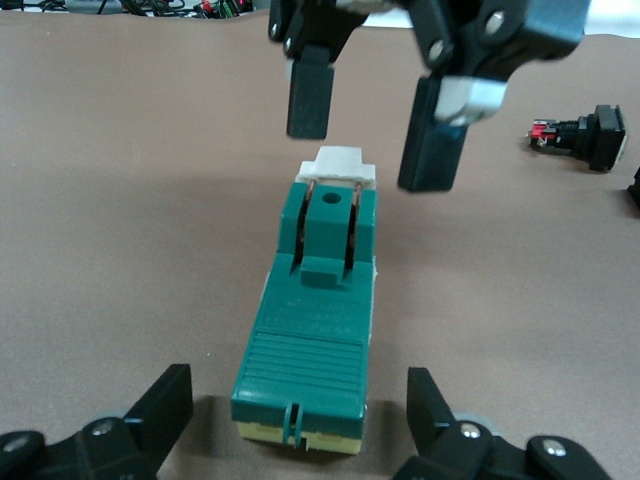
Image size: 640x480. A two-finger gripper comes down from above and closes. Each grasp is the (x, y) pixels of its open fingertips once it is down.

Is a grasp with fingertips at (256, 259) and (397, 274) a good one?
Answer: Yes

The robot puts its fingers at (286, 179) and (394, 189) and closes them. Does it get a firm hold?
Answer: No

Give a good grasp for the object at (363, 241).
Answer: [[251, 275], [394, 292]]

